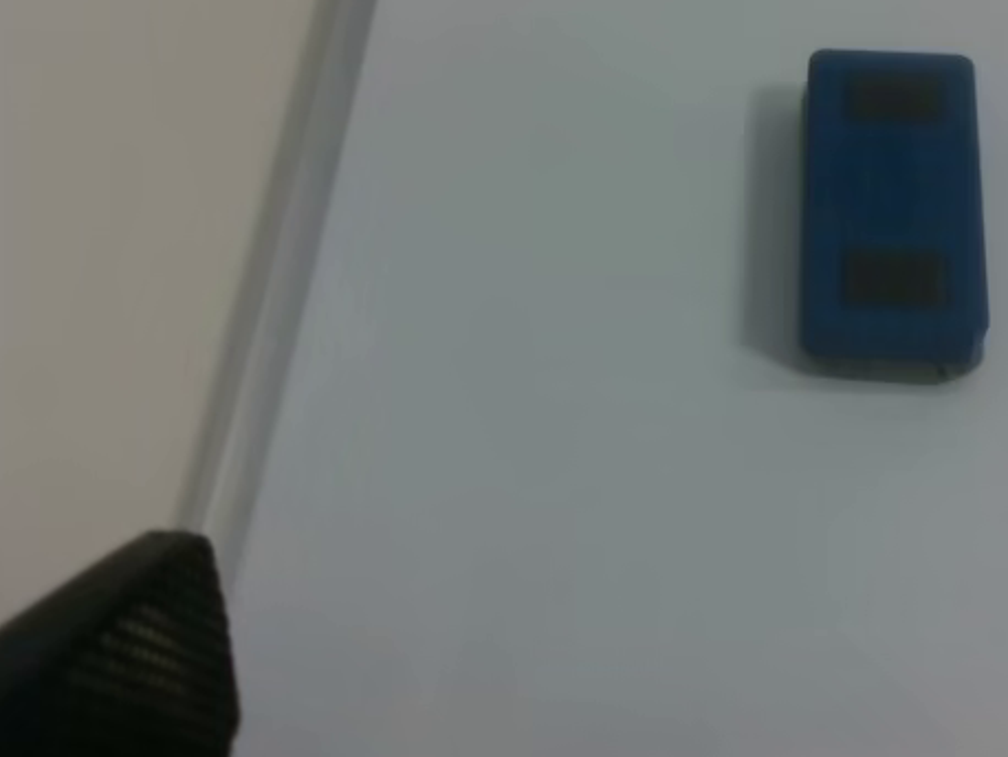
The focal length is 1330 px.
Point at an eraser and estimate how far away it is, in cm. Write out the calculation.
Position in the image: (894, 212)
Endpoints: (799, 211), (982, 215)
Size in the image = √((982 - 799)² + (215 - 211)²) = 183 px
Physical size ≈ 5.7 cm
Depth = focal length × physical size / size in the image = 1330 × 5.7 / 183 = 41.4 cm
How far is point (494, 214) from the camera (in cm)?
44.9
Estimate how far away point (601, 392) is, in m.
0.417
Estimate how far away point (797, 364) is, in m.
0.420
